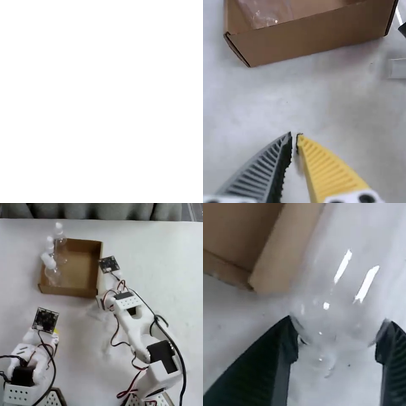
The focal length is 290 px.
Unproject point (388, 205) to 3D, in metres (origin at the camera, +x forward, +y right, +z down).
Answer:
(0.127, 0.038, -0.044)

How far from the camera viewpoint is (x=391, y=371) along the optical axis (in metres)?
0.097

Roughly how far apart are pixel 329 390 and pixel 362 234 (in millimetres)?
72

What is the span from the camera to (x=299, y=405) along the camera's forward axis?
0.131 metres

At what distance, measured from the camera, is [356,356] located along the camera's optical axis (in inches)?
5.07

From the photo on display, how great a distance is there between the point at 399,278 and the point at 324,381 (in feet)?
0.187

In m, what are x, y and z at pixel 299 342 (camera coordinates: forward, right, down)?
(0.132, -0.002, 0.017)

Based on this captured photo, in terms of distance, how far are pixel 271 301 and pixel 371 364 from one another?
0.053 m

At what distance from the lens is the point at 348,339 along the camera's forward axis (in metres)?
0.130

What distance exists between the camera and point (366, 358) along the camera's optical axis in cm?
12.8

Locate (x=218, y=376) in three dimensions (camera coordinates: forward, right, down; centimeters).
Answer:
(13.7, -3.8, 3.2)

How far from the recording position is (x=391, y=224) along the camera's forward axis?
12.7 centimetres

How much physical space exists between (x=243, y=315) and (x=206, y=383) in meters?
0.034

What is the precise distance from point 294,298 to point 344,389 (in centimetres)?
4.6

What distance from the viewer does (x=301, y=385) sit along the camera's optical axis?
131mm

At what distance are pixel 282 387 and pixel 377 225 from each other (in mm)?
80

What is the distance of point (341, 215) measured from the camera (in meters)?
0.132

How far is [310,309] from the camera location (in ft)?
0.436
